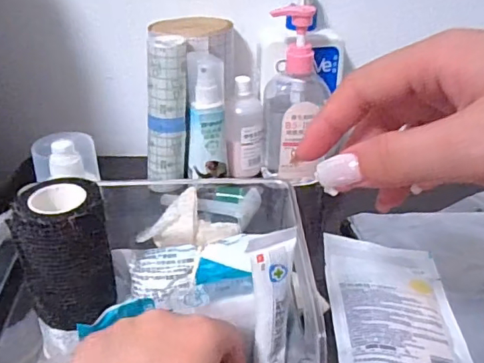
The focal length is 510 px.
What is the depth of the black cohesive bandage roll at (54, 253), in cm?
28.9
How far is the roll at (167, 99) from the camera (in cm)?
49.3
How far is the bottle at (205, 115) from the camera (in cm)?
49.9
